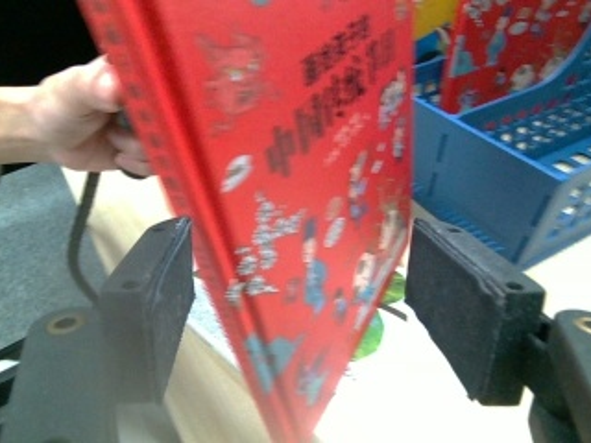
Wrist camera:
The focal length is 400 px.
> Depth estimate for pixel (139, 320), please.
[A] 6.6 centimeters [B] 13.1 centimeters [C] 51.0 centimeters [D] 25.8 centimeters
A
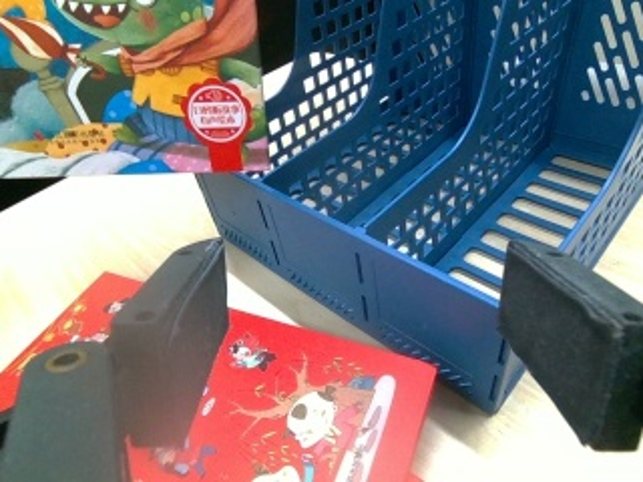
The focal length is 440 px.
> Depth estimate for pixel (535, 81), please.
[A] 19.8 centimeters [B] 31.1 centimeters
B
